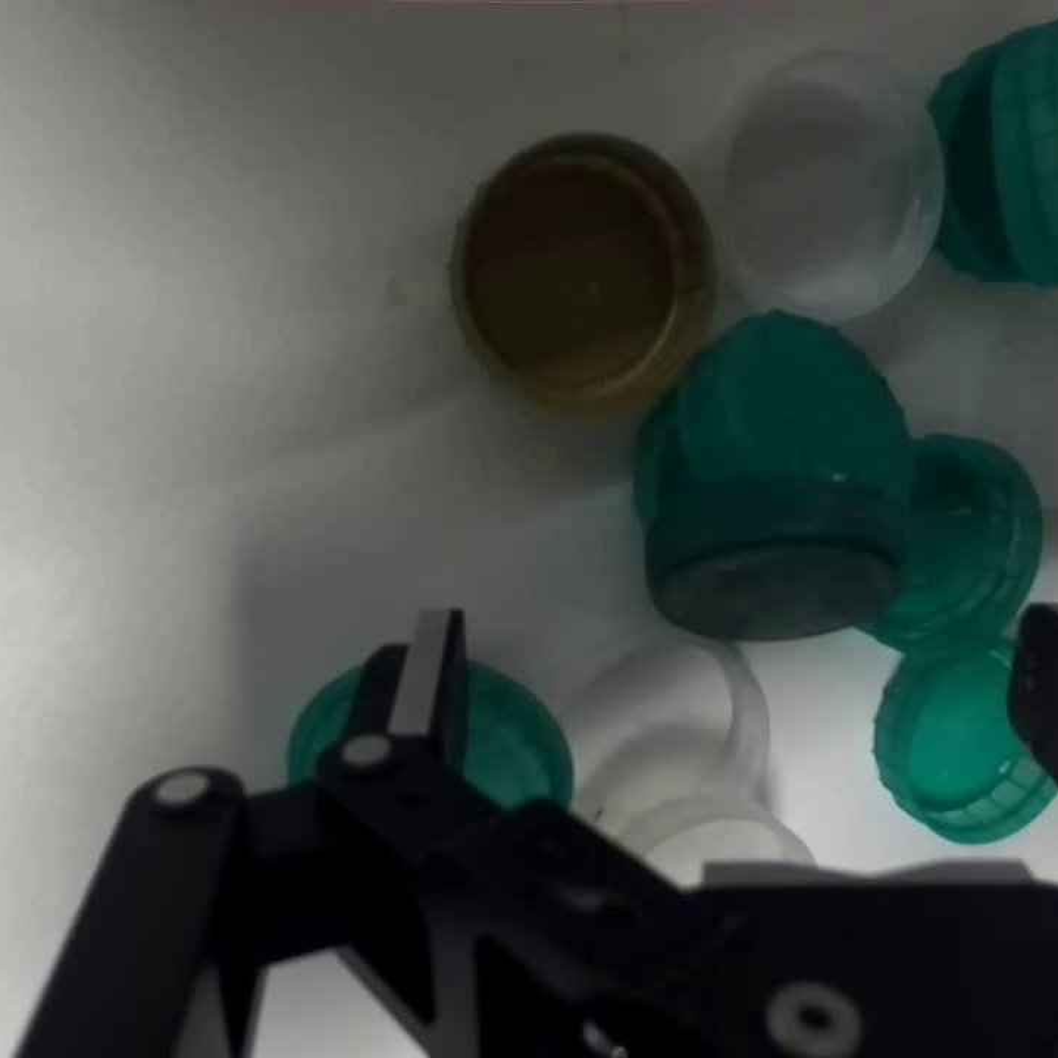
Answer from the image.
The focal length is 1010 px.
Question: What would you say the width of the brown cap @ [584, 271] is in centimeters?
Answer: 4.2 cm

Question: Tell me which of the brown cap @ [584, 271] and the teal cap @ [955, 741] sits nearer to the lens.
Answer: the brown cap

